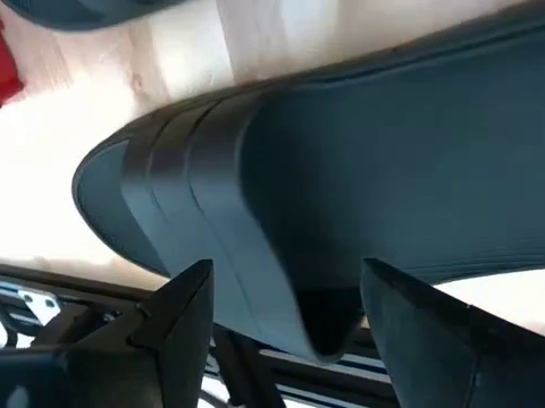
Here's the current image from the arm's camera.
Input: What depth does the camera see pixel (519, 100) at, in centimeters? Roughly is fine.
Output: About 12 centimeters
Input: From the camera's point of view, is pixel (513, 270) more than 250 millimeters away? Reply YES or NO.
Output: NO
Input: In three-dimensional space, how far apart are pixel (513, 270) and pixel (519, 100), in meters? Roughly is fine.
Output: About 0.07 meters
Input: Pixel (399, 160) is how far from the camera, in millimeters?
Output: About 145 millimeters
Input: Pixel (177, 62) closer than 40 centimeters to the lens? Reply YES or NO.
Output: YES
